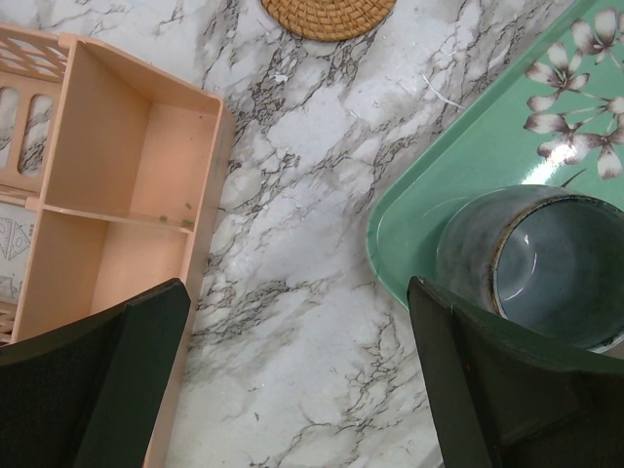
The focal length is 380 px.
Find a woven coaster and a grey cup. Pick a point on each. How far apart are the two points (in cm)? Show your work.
Woven coaster: at (322, 19), depth: about 26.3 cm
Grey cup: at (531, 253), depth: about 25.8 cm
Difference across the image: about 21.5 cm
Depth difference = 26.3 - 25.8 = 0.5 cm
Straight-line distance = sqrt(difference across the image^2 + depth difference^2) = sqrt(21.5^2 + 0.5^2) = 21.5 cm
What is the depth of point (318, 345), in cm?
27.3
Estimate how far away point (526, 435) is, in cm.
6.9
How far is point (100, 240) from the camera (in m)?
0.241
